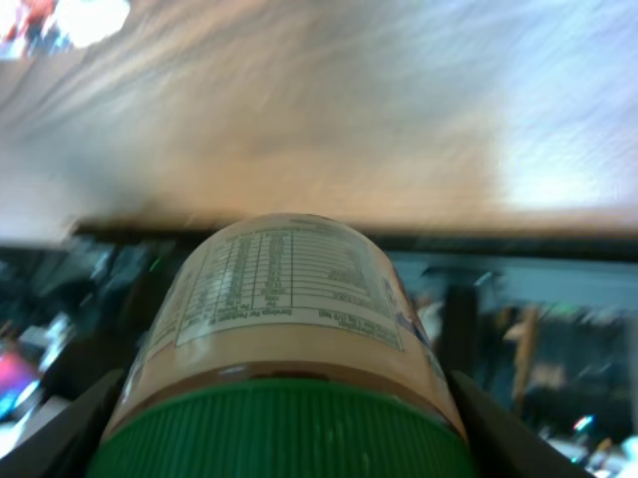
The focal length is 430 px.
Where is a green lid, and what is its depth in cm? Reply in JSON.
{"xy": [271, 426], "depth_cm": 5.7}
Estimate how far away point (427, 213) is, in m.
0.26
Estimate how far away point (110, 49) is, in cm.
20.7
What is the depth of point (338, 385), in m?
0.06
